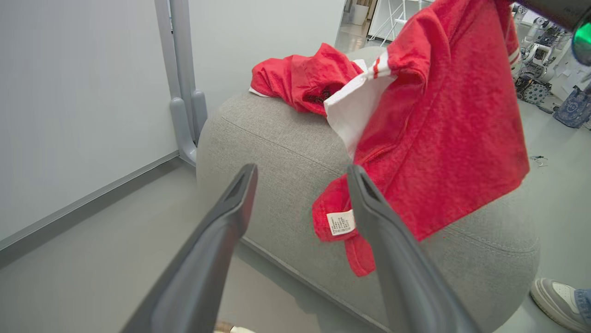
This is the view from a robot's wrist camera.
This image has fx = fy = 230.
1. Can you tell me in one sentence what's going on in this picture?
A dark two-fingered gripper is in front of a grey padded seat with red and white fabric on it, part of which is being held up, beside a white partition.
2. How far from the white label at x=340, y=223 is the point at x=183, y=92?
566 mm
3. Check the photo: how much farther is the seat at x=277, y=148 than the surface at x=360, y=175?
238 mm
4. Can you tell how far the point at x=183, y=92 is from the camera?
611 mm
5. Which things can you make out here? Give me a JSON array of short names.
["red cloth garment", "white label", "grey upholstered seat", "gripper fingers", "white partition panel", "shoe", "grey floor"]
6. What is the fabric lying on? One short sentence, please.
It is draped over a rounded grey upholstered seat.
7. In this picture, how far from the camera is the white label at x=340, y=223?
257 mm
